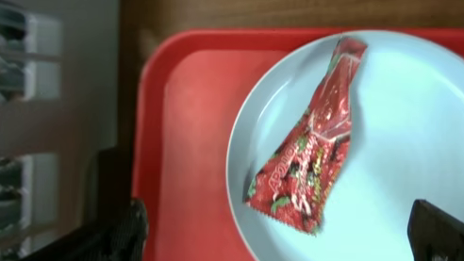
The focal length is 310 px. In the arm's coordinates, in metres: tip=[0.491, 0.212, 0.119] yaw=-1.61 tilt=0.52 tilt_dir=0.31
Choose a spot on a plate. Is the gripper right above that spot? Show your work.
Plate: pixel (438, 149)
Where the gripper would land: (310, 162)
Error right in the image ≈ 0.083 m
Error up in the image ≈ 0.010 m
Image right, in the arm's axes = (cos(yaw), sin(yaw)) = (cos(-1.61), sin(-1.61)) = (-0.039, -0.999)
Image up, in the arm's axes = (-sin(yaw), cos(yaw)) = (0.999, -0.039)
Move = error right * image right + error up * image up = 0.083 * (-0.039, -0.999) + 0.010 * (0.999, -0.039) = (0.007, -0.083) m
New position = tip + move = (0.491, 0.212) + (0.007, -0.083) = (0.498, 0.129) m
Distance to move = sqrt(0.007^2 + (-0.083)^2) = 0.083 m
Lined up (within 0.02 m)? 0.083 >= 0.02, so no
